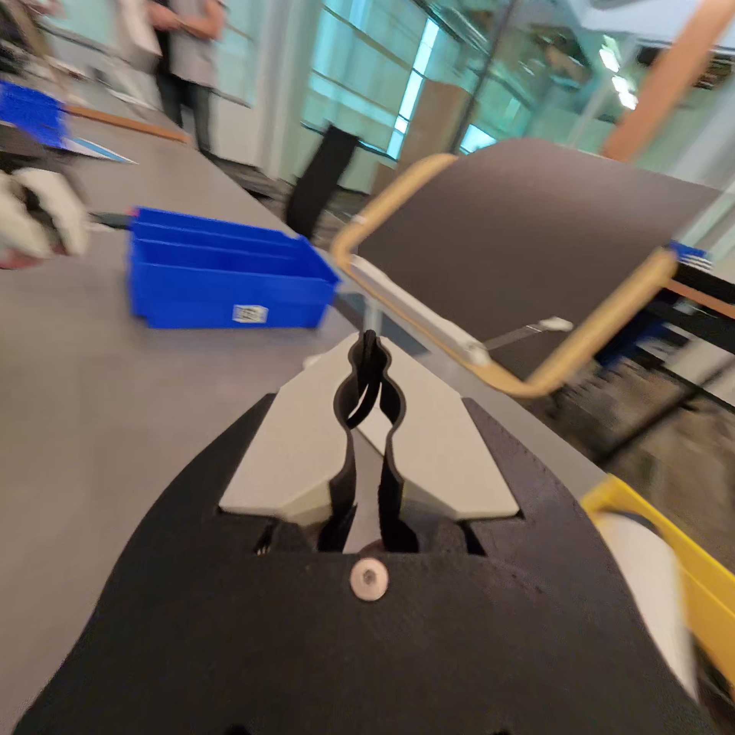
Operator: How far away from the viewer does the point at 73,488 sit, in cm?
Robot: roughly 25.9 centimeters
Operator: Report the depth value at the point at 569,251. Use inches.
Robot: roughly 13.3 inches
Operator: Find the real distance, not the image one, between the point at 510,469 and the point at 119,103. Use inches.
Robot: roughly 96.8 inches
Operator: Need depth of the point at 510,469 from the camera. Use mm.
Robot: roughly 72 millimeters
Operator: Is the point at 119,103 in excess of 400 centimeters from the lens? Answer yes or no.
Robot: no
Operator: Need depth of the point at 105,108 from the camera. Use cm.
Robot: roughly 139.5 centimeters
